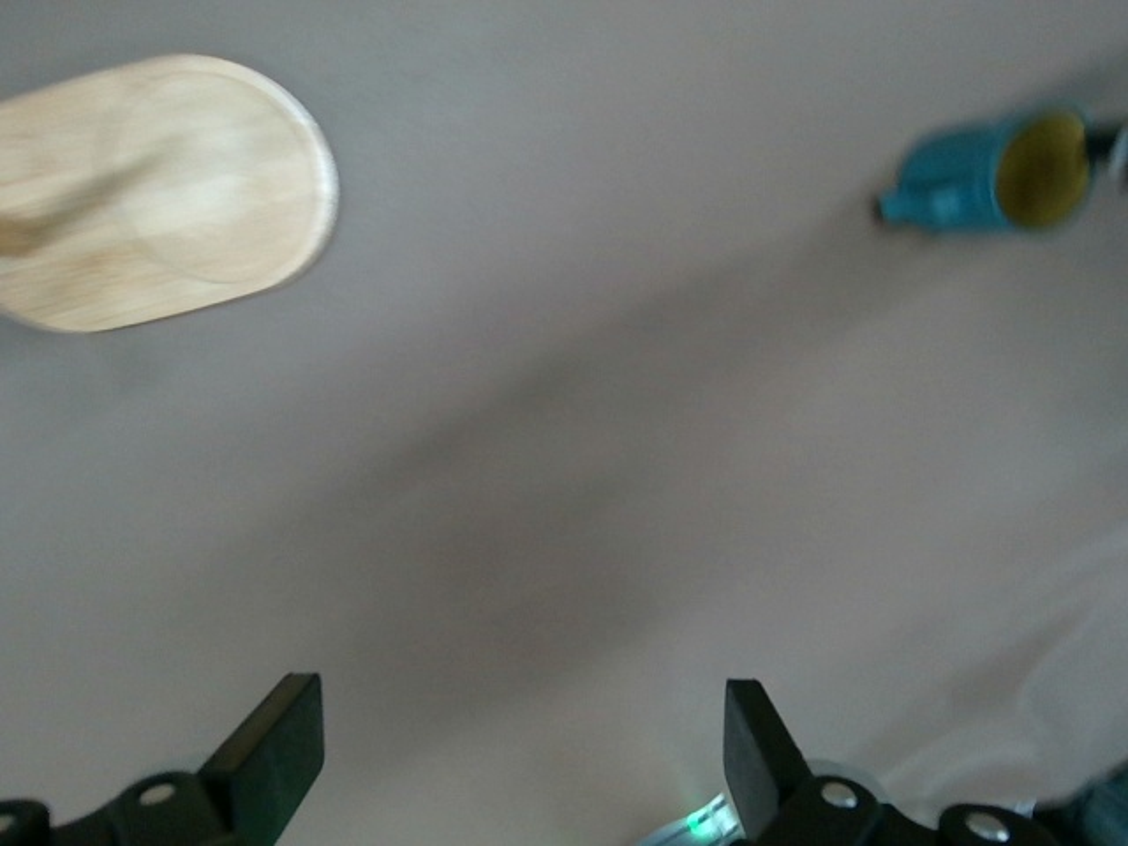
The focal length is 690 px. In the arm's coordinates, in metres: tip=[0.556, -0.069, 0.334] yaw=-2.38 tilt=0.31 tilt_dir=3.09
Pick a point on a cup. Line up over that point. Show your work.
Cup: pixel (987, 178)
Where the gripper would land: (449, 378)
Gap right in the picture ~ 0.339 m
Gap up in the picture ~ 0.125 m
Picture right, in the arm's axes = (cos(yaw), sin(yaw)) = (cos(-2.38), sin(-2.38)) = (-0.724, -0.690)
Picture up, in the arm's axes = (-sin(yaw), cos(yaw)) = (0.690, -0.724)
Move = gap right * picture right + gap up * picture up = 0.339 * (-0.724, -0.690) + 0.125 * (0.690, -0.724) = (-0.159, -0.324) m
New position = tip + move = (0.556, -0.069) + (-0.159, -0.324) = (0.397, -0.393) m
Length of the move = sqrt((-0.159)**2 + (-0.324)**2) = 0.361 m
Lined up before moving (within 0.02 m)? 0.361 >= 0.02, so no
